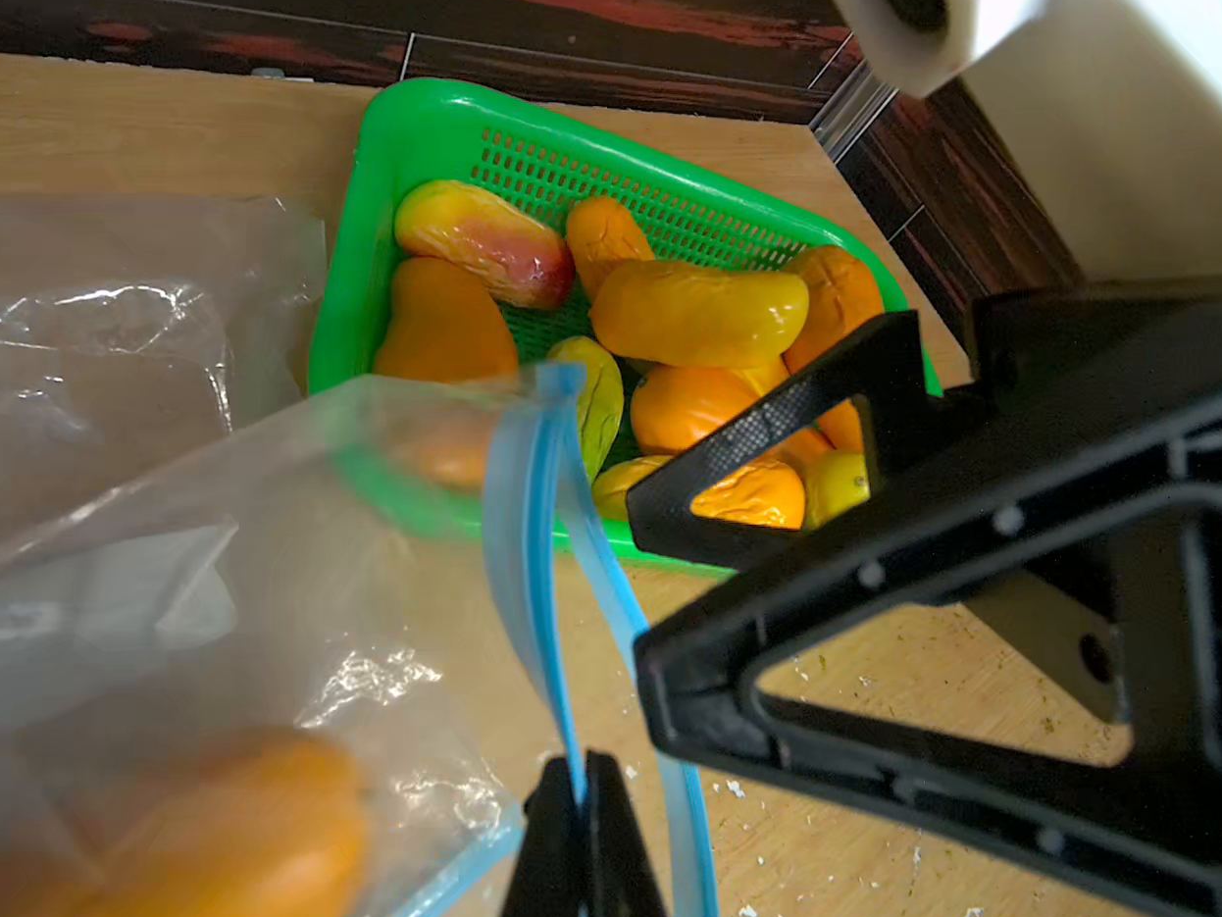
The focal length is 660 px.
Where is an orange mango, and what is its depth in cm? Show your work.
Position in the image: (449, 340)
Edges: (391, 313), (510, 334)
Size in the image = sqrt((510 - 391)^2 + (334 - 313)^2) = 121 px
Physical size ≈ 6.0 cm
Distance from the camera = focal length * physical size / size in the image = 660 * 6.0 / 121 = 32.7 cm
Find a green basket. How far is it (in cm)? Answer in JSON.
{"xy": [436, 127], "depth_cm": 38.1}
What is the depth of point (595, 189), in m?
0.43
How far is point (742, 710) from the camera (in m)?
0.08
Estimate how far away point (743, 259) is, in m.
0.49
